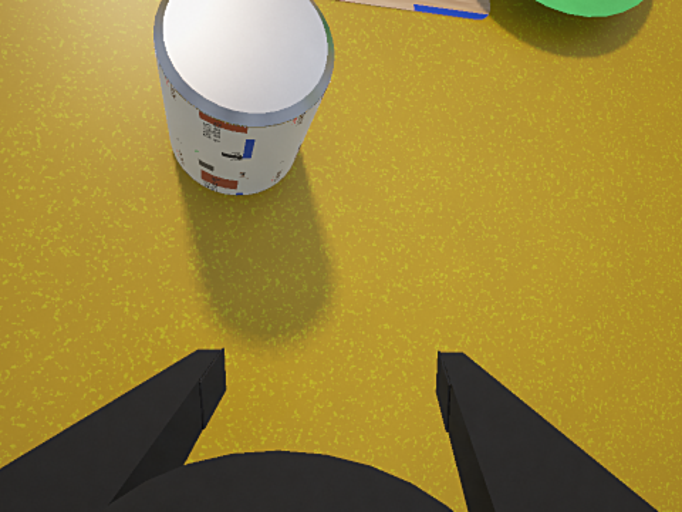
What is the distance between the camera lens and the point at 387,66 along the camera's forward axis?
363mm

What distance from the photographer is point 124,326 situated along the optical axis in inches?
11.72

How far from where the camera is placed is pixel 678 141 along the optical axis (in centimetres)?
41.5

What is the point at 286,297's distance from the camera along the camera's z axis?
1.052ft

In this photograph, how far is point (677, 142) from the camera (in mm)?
414

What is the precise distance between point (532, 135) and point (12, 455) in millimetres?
368

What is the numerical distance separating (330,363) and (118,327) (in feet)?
0.386

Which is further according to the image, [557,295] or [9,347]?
[557,295]

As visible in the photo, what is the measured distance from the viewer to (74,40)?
0.318 meters

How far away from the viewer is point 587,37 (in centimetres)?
41.0

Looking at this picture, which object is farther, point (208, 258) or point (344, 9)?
point (344, 9)

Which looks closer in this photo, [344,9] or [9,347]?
[9,347]

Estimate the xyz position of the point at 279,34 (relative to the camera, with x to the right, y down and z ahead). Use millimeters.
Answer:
(-26, -93, 228)

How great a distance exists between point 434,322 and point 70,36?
272 millimetres

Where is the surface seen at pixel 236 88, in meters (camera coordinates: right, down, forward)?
(-0.042, -0.067, 0.220)

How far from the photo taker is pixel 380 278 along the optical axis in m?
0.336

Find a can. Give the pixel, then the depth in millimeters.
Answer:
(240, 86), 220 millimeters

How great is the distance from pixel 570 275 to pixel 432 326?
4.41 inches
